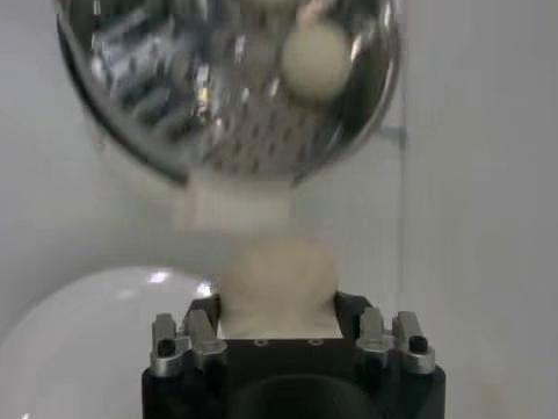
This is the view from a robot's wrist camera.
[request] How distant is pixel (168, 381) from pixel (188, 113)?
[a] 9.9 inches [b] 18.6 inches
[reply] a
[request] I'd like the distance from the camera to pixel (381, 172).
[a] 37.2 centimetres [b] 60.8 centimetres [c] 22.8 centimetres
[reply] b
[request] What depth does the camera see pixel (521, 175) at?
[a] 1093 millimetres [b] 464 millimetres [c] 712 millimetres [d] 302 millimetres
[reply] b
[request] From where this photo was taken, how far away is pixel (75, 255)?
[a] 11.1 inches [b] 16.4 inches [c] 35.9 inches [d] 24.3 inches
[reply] b
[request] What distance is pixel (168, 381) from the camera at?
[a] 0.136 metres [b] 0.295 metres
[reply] a
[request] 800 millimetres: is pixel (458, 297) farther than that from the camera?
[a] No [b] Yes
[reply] a
